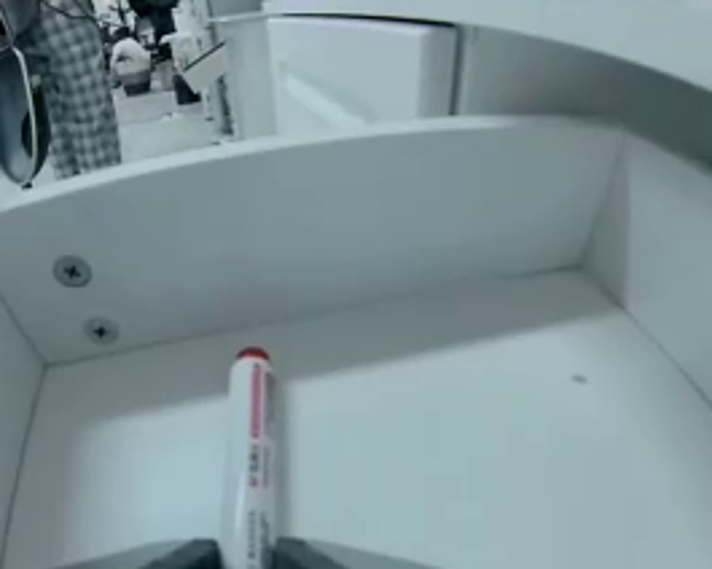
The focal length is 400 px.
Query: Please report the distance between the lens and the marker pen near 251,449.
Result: about 12.0 centimetres
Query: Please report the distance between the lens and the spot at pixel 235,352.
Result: about 15.8 centimetres
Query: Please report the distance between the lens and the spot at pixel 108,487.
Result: about 10.6 centimetres
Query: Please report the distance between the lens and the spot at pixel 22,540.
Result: about 8.5 centimetres
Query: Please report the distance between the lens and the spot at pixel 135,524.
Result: about 9.8 centimetres
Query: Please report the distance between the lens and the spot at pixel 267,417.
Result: about 12.8 centimetres
